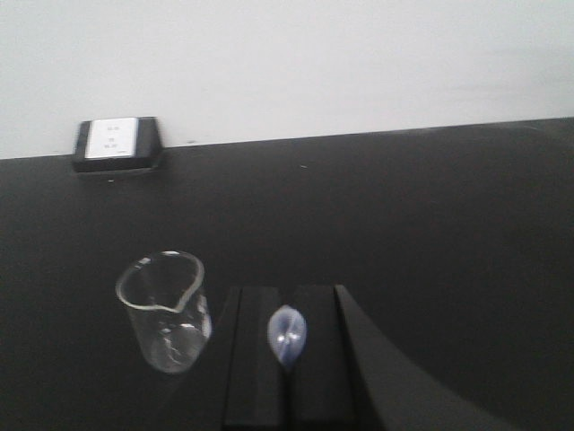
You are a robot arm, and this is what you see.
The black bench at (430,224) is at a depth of 60 cm.
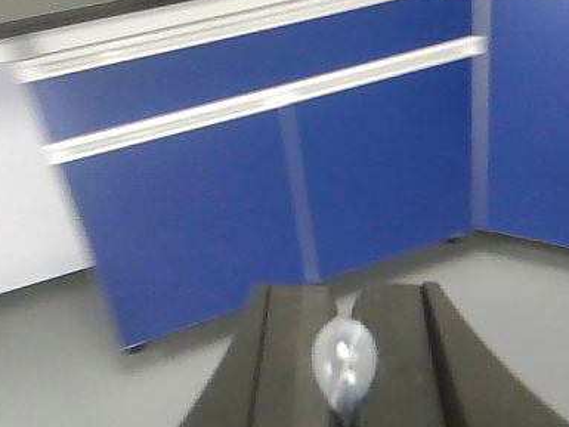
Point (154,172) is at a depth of 127 cm.
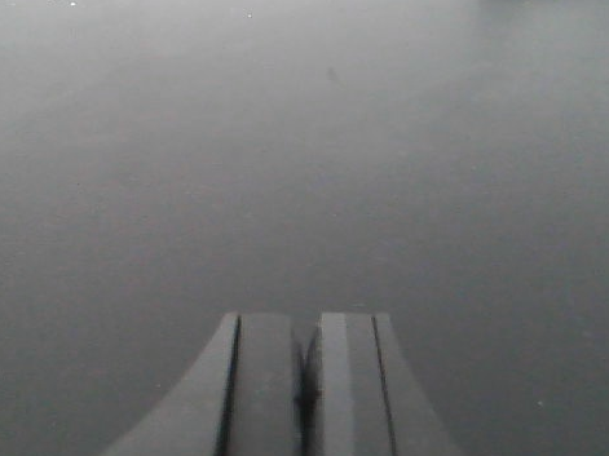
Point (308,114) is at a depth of 48 cm.
